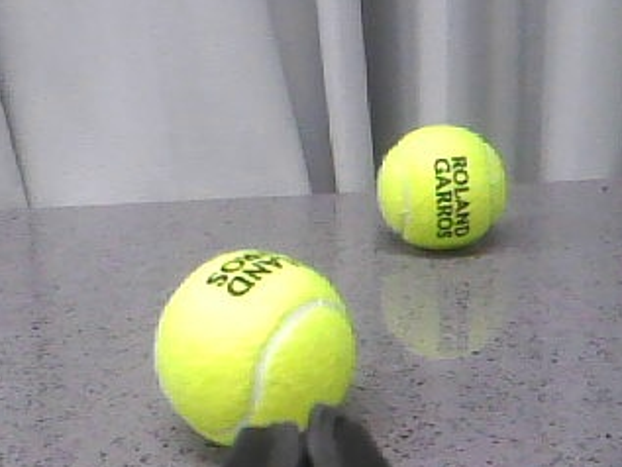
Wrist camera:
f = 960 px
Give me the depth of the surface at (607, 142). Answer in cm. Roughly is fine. around 65cm
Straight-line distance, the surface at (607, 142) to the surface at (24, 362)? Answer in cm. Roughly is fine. around 42cm
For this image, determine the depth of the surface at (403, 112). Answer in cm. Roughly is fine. around 67cm
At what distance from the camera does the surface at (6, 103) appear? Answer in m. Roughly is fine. around 0.65m
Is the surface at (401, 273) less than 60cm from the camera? yes
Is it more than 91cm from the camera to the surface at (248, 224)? no
